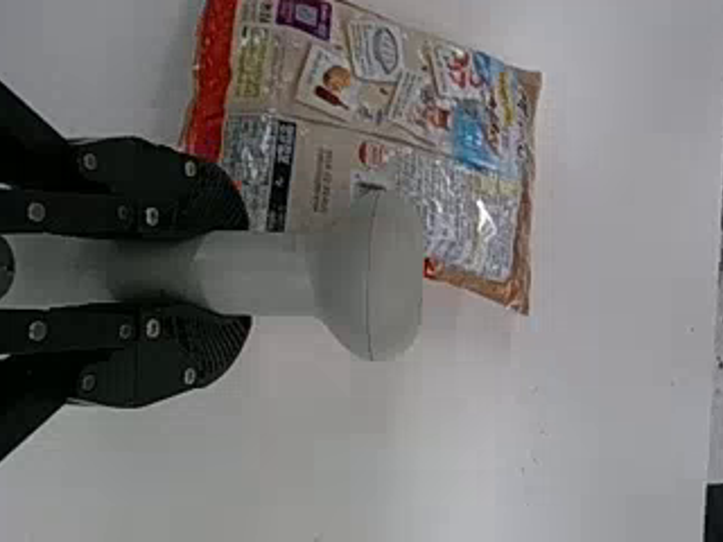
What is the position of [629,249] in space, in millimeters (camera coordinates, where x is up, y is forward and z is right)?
(18, 400, 228)

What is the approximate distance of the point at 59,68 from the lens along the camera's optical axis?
26.0cm

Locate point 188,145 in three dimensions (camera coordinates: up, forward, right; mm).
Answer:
(64, 257, -87)

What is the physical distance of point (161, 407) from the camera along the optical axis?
0.275m

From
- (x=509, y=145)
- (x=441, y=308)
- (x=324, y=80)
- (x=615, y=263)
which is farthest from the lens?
(x=615, y=263)

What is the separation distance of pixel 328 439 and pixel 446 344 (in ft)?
0.326

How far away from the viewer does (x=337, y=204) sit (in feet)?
0.815

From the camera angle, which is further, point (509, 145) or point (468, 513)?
point (468, 513)

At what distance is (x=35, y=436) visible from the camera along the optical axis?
25.6cm

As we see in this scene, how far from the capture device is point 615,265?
394 mm

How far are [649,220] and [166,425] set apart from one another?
1.323ft

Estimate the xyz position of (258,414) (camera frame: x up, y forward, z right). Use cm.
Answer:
(-8.4, 29.2, -5.9)

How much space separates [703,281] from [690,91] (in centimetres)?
17.9

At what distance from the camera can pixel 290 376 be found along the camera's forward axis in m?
0.299

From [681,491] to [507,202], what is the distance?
34.1cm

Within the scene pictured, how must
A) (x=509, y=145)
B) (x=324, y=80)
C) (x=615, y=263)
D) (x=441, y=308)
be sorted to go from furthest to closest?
(x=615, y=263) → (x=441, y=308) → (x=509, y=145) → (x=324, y=80)

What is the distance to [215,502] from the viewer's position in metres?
0.283

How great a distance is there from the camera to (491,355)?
0.349 metres

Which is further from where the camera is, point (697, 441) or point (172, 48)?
point (697, 441)

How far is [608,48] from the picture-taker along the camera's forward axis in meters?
0.394

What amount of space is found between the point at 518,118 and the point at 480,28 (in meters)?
0.092

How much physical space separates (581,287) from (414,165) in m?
0.201

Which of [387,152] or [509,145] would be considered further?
[509,145]
